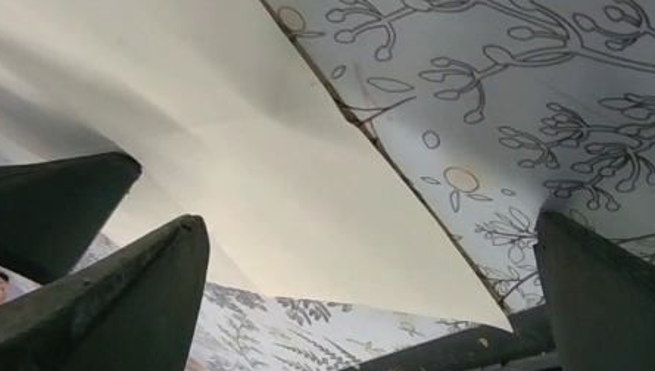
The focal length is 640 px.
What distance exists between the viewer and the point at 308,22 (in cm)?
13.6

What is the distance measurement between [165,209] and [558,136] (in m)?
0.200

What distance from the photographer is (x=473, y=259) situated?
7.08 inches

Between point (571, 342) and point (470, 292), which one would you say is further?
point (470, 292)

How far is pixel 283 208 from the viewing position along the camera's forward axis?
21.9 cm

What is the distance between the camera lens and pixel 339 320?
0.925 feet

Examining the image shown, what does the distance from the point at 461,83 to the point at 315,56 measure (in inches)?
1.42

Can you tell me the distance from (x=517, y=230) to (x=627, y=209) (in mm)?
32

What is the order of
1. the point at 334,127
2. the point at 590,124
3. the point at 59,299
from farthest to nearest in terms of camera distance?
the point at 334,127 → the point at 590,124 → the point at 59,299

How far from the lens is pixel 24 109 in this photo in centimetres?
27.8

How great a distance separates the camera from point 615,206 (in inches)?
5.14

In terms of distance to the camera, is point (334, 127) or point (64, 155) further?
point (64, 155)

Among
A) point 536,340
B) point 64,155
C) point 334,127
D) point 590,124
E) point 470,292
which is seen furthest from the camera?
point 64,155

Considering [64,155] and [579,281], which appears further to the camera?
[64,155]

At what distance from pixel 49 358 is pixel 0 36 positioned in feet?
0.599

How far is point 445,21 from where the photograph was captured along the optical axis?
11.5 cm

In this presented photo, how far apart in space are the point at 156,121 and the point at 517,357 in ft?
0.519

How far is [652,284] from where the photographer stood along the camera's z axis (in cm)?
9.3

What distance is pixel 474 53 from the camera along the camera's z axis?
0.118 meters

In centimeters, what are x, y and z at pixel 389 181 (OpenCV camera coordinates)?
(1.7, -0.1, 17.0)

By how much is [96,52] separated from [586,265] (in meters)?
0.158

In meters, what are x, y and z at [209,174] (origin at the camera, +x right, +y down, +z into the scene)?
(-0.041, -0.004, 0.229)

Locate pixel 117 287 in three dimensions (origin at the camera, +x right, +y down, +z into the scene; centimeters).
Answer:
(-3.2, 1.6, 10.2)
